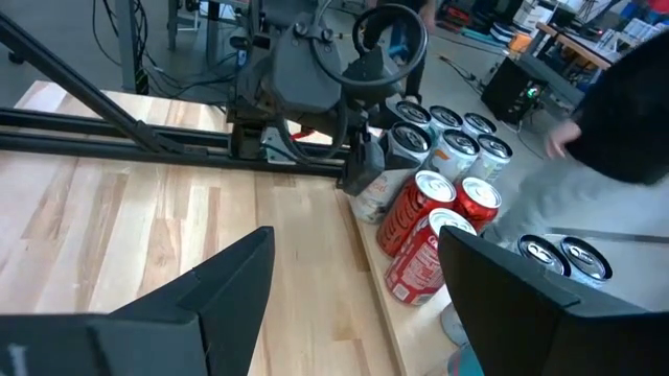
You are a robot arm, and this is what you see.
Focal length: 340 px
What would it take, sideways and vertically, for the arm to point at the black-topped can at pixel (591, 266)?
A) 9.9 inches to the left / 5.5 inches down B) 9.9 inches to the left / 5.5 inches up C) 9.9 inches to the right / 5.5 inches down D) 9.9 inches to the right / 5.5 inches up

C

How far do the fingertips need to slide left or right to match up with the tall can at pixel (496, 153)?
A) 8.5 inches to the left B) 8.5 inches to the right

B

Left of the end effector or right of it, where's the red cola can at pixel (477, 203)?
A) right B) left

A

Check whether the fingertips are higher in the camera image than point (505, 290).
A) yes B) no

A

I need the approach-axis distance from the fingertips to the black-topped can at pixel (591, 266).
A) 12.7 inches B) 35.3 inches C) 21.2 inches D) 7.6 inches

D

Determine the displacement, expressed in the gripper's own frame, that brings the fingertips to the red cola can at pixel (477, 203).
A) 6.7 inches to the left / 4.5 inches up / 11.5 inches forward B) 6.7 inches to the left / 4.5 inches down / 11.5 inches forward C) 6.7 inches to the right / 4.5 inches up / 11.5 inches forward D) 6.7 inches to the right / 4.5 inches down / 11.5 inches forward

D

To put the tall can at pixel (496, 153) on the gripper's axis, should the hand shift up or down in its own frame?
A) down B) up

A

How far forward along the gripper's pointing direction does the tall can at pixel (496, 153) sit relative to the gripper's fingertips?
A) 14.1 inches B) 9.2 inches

A

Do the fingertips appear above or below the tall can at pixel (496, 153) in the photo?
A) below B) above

A

